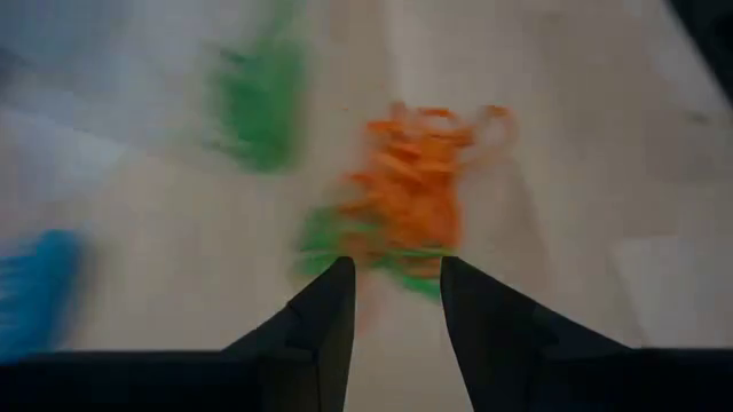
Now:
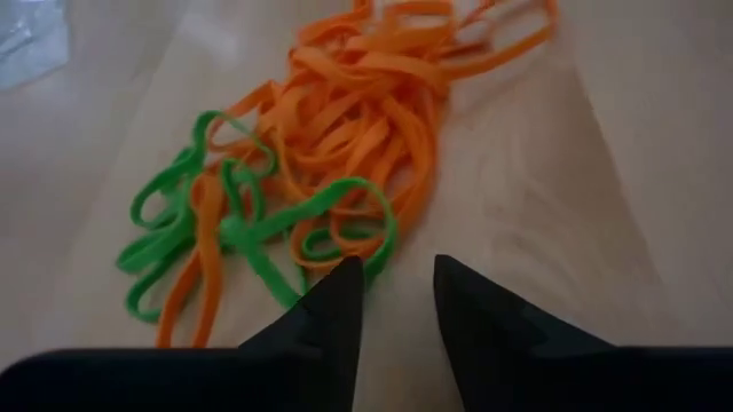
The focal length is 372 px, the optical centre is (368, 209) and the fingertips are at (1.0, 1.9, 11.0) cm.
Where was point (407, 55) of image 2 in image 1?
[440, 161]
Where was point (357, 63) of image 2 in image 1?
[415, 164]
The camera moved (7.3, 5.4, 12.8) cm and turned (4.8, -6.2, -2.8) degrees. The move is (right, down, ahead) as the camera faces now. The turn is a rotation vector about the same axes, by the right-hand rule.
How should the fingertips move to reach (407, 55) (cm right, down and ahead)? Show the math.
Same point in image 1: (440, 161)
Lens distortion: small
With the camera's turn undone = (440, 161) rotated by (-4.8, 6.2, 2.8) degrees = (484, 196)
Shift in y = 196 - 55 = 141 px
Pixels from centre = 196 - 209 = -13 px
Depth = (focal length × move down - pixels from centre × move ahead) / shift = (372 × 5.4 - (-13) × 12.8) / 141 = (2008.8 - (-166.4)) / 141 = 2175.2 / 141 = 15.4 cm
Right of the camera = (x - centre x) × depth / focal length = (407 - 368) × 15.4 / 372 = 1.6 cm
Down from the camera = (y - centre y) × depth / focal length = (55 - 209) × 15.4 / 372 = -6.4 cm
Offset = (right, down, depth) - fingertips = (1.6, -6.4, 15.4) - (1.0, 1.9, 11.0) = (0.6, -8.3, 4.4) cm
If I closed now, would that point be between the fingertips? no
